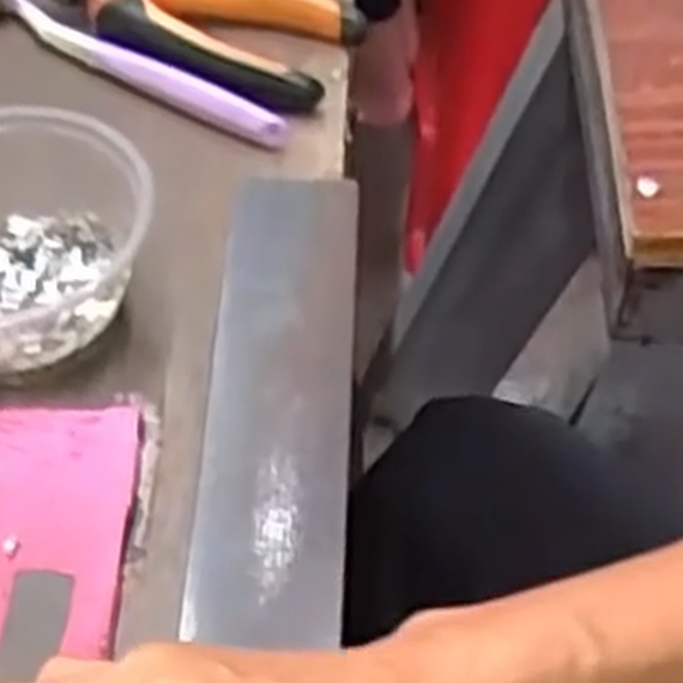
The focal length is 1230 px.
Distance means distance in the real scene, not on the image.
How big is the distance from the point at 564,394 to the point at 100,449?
0.995 ft

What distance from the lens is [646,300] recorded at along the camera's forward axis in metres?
0.56

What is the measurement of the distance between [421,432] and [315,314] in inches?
7.18

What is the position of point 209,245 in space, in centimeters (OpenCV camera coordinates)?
(-5.1, -3.6, 47.9)

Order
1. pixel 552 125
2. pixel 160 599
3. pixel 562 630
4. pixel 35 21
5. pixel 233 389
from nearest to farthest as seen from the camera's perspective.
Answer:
pixel 562 630
pixel 160 599
pixel 233 389
pixel 35 21
pixel 552 125

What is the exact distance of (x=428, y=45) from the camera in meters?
1.55

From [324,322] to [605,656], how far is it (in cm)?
17.5

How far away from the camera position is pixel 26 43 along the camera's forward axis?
0.57 metres

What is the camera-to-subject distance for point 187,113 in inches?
21.11

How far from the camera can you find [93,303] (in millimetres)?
431

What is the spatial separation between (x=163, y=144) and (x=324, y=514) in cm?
20.0

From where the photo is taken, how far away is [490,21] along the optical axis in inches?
52.98

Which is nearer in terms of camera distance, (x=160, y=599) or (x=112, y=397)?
(x=160, y=599)

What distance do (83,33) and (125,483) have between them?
241 mm

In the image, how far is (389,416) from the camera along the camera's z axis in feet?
3.60

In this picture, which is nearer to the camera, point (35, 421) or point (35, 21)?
point (35, 421)

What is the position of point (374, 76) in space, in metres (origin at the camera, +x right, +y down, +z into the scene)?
(0.032, -0.289, 1.435)

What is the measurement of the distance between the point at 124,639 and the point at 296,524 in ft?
0.22

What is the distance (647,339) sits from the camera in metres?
0.58

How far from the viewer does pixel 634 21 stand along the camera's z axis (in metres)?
0.63

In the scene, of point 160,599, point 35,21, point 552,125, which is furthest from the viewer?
point 552,125

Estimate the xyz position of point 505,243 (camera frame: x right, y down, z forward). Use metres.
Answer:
(0.119, -0.069, 0.947)

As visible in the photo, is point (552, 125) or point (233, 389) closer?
point (233, 389)
